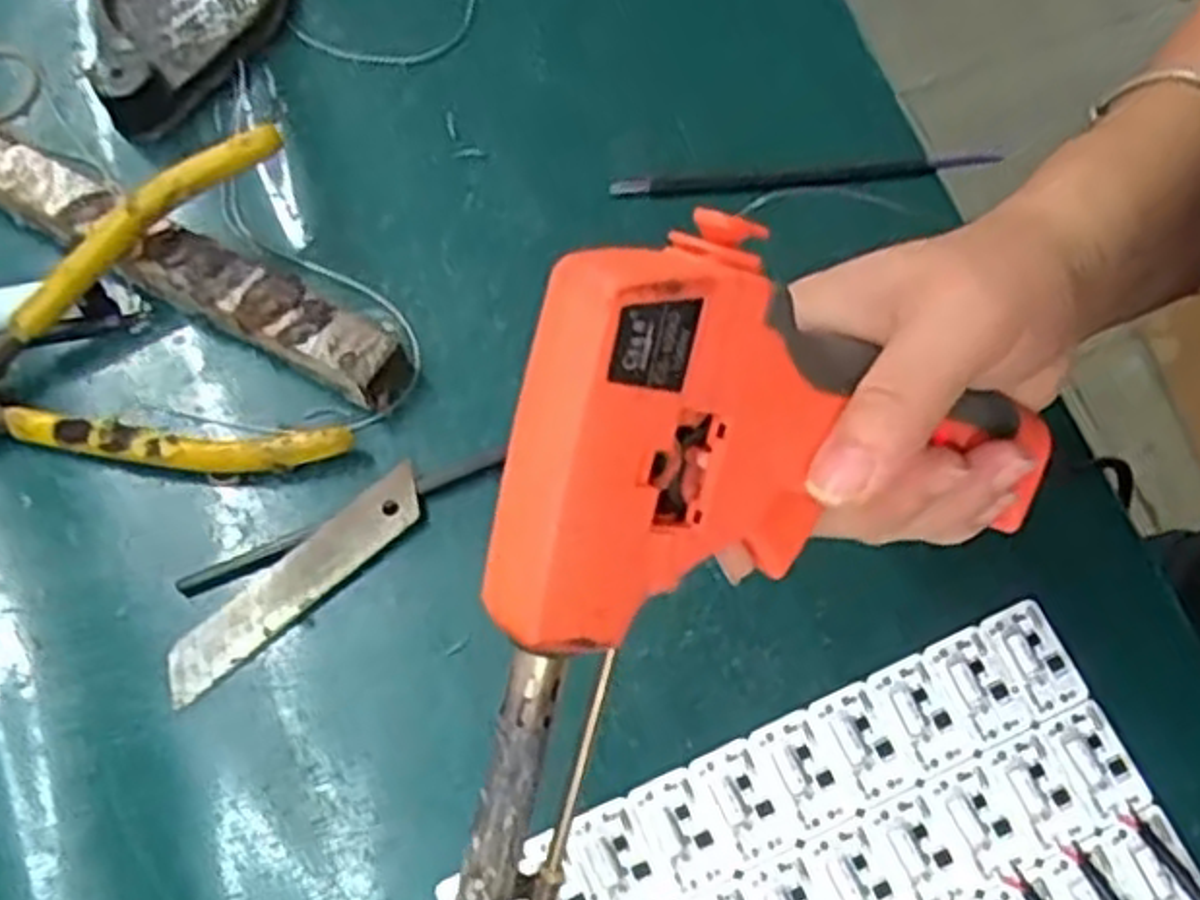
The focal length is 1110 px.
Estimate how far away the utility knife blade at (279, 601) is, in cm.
34.2
